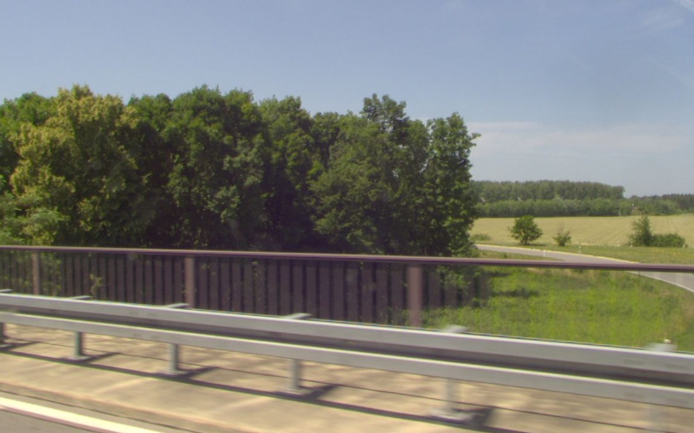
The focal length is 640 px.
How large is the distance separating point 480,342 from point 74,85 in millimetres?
27012

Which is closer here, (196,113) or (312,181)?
(196,113)

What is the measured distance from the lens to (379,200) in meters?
48.6

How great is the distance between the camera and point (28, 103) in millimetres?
39978

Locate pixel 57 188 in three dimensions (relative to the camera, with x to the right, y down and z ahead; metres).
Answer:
(-15.02, -1.39, 32.77)

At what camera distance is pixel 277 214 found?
4730cm

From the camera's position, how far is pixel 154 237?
1481 inches

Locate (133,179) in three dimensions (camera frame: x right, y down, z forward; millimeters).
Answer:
(-11569, -1957, 34323)

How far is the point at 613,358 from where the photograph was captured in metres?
32.0

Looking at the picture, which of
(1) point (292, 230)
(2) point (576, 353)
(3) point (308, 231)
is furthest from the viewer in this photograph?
(3) point (308, 231)

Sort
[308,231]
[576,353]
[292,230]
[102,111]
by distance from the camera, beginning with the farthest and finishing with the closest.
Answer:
[308,231]
[292,230]
[576,353]
[102,111]

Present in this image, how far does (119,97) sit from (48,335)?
1201 inches

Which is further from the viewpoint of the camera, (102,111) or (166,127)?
(166,127)

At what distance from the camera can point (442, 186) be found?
61789mm

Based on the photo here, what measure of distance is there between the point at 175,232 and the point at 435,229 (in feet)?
85.8

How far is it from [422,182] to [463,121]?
623 cm

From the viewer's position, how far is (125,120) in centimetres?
3427

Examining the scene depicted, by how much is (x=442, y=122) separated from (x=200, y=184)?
93.3 ft

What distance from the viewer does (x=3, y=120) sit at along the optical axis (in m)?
41.7

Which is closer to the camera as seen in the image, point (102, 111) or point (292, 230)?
point (102, 111)

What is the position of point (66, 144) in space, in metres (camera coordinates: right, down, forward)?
(-14.36, -3.56, 32.40)

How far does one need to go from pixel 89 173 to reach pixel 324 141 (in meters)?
23.3

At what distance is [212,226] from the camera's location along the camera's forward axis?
130ft
